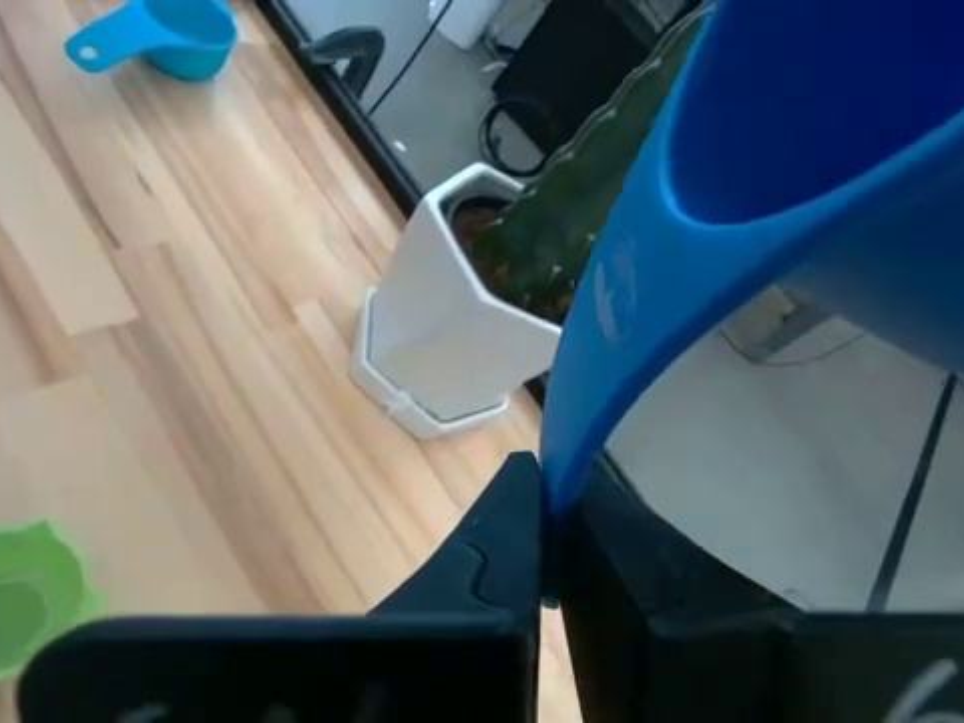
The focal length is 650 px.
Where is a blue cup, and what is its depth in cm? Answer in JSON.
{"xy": [169, 31], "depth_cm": 47.7}
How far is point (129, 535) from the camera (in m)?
0.327
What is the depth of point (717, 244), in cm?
7.0
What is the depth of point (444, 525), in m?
0.440
